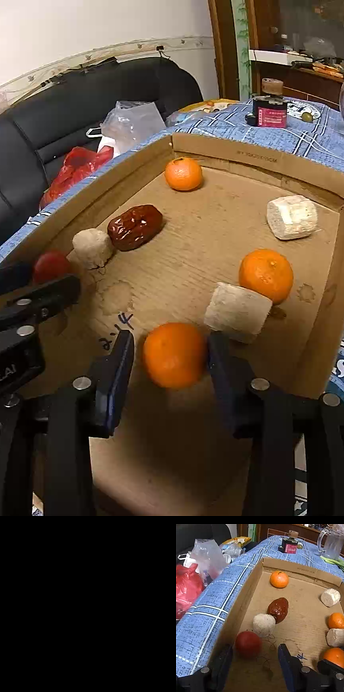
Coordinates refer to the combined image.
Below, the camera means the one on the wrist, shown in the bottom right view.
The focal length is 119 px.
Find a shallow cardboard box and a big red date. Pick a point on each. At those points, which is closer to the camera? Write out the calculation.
Shallow cardboard box: at (300, 570), depth ≈ 23.9 cm
Big red date: at (278, 607), depth ≈ 15.9 cm
Depths: 15.9 < 23.9
Closer to the camera: big red date
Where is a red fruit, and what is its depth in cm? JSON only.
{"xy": [248, 643], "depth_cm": 11.9}
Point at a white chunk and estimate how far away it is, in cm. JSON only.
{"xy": [337, 637], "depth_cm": 13.1}
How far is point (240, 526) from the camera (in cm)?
108.7
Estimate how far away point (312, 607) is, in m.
0.196
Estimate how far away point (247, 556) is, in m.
0.297
